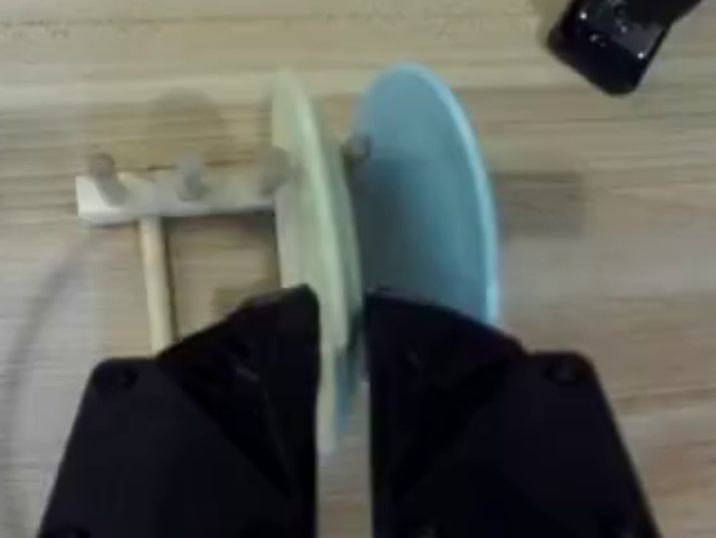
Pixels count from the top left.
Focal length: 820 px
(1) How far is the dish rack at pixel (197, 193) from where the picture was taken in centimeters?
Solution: ~28.6 cm
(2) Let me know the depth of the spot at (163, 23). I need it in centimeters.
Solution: ~30.5 cm
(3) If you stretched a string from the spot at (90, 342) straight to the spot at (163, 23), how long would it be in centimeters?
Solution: ~12.3 cm
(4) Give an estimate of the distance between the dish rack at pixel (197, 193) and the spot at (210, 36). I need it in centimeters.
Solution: ~6.6 cm
